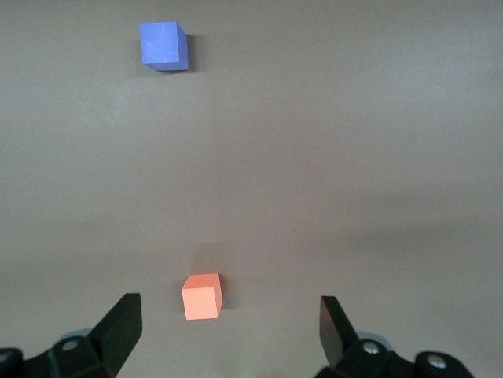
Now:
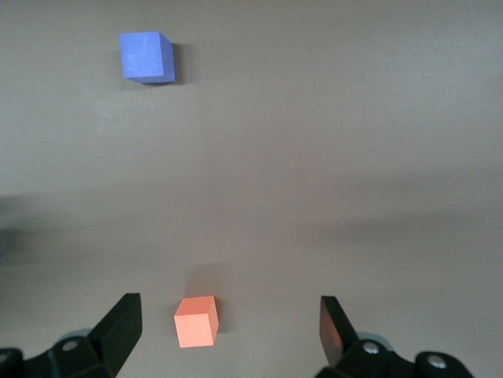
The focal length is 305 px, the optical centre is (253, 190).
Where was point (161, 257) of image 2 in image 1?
[170, 235]
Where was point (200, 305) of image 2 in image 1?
[205, 281]
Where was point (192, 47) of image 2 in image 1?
[205, 38]
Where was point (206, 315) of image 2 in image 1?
[212, 288]
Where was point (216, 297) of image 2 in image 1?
[221, 274]
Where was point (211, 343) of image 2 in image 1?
[216, 316]
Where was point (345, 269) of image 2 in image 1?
[343, 249]
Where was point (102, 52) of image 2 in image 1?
[121, 41]
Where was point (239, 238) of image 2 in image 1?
[244, 218]
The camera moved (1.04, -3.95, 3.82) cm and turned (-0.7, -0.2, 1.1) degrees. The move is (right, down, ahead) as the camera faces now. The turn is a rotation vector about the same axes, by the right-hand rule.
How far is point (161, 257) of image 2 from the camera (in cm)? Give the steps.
In image 1: (170, 235)
Lens distortion: small
Without the rotation = (170, 235) rotated by (0.7, 0.2, -1.1) degrees = (172, 233)
Parallax in y = 233 − 257 = -24 px
Pixels from centre = 233 − 190 = 43 px
Depth = (focal length × move down − pixels from centre × move ahead) / parallax = (305 × (-3.95) − 43 × 3.82) / (-24) = (-1204.75 − 164.26) / (-24) = -1369.01 / (-24) = 57.0 cm
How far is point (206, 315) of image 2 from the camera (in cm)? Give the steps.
In image 1: (212, 288)
Lens distortion: small
Without the rotation = (212, 288) rotated by (0.7, 0.2, -1.1) degrees = (215, 285)
Parallax in y = 285 − 315 = -30 px
Pixels from centre = 285 − 190 = 95 px
Depth = (focal length × move down − pixels from centre × move ahead) / parallax = (305 × (-3.95) − 95 × 3.82) / (-30) = (-1204.75 − 362.9) / (-30) = -1567.65 / (-30) = 52.3 cm
